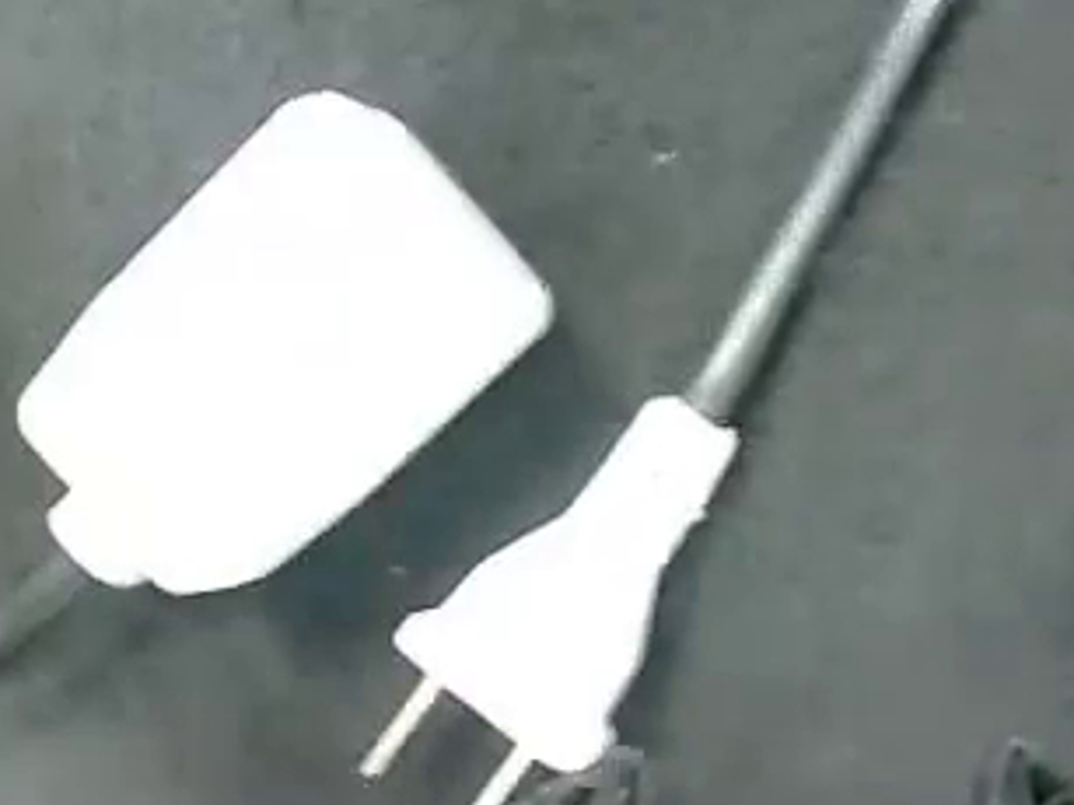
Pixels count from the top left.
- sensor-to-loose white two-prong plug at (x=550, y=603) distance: 166 mm
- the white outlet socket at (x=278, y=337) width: 33 mm
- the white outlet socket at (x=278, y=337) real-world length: 56 mm
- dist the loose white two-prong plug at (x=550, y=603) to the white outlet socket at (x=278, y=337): 38 mm
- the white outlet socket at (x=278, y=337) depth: 157 mm
